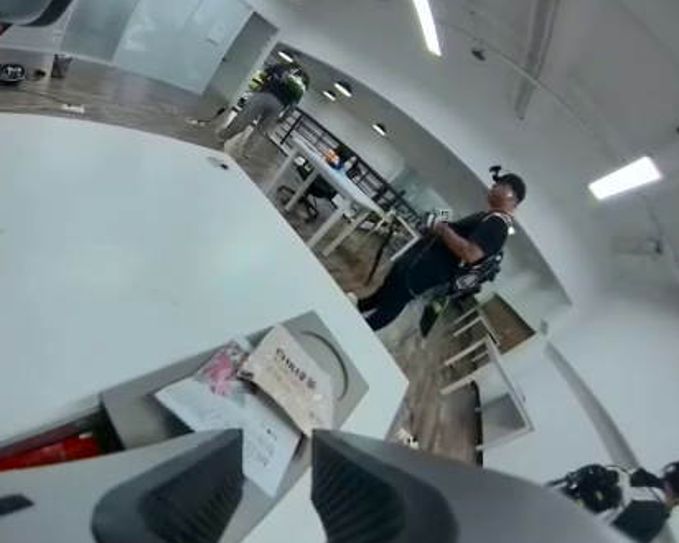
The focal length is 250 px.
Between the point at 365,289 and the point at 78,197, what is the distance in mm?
2756

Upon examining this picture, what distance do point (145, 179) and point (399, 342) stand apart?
8.852 ft

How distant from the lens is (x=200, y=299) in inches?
10.36

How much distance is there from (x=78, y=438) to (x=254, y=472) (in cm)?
11.6

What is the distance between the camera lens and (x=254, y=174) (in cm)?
309.0

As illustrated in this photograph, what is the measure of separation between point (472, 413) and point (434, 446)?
159.5 cm

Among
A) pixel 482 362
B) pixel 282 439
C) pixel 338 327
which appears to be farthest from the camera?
pixel 482 362

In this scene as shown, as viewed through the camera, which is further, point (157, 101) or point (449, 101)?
point (449, 101)

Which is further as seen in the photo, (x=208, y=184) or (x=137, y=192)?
(x=208, y=184)

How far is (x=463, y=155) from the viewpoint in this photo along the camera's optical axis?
3.84 metres

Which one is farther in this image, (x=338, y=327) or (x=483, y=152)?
(x=483, y=152)

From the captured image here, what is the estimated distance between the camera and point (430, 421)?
208.3 centimetres

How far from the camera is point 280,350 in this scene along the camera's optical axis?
0.19m

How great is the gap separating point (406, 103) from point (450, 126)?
83.5 centimetres

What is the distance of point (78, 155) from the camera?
248mm

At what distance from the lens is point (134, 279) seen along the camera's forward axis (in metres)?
0.21

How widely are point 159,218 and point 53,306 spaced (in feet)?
0.67

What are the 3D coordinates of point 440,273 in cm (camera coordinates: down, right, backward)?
(0.1, 63.7, -158.2)

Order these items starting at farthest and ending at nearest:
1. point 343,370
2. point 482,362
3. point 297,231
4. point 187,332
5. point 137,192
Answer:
1. point 482,362
2. point 297,231
3. point 137,192
4. point 343,370
5. point 187,332

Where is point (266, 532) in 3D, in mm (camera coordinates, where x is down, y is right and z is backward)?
(220, -49, -137)

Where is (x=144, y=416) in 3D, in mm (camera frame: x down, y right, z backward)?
(77, -103, -93)

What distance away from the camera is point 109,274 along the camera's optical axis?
0.19m

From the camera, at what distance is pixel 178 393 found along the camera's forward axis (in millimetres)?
106
